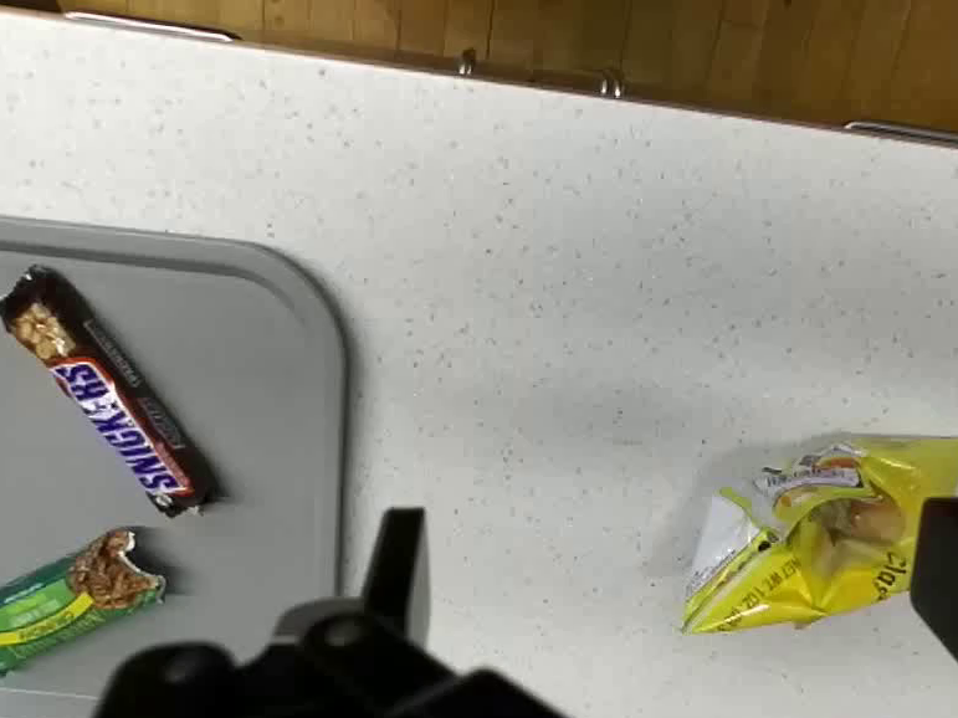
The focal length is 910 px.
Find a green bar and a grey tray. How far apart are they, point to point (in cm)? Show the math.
Green bar: at (52, 601), depth ≈ 47.6 cm
Grey tray: at (282, 372), depth ≈ 44.8 cm
Offset across the image ≈ 17.4 cm
Depth offset = 47.6 - 44.8 = 2.8 cm
Straight-line distance = sqrt(offset across the image^2 + depth offset^2) = sqrt(17.4^2 + 2.8^2) = 17.6 cm
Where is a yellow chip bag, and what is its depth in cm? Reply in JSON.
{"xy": [815, 533], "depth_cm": 40.2}
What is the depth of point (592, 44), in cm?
117.9
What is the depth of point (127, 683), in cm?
10.2
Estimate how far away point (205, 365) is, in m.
0.45
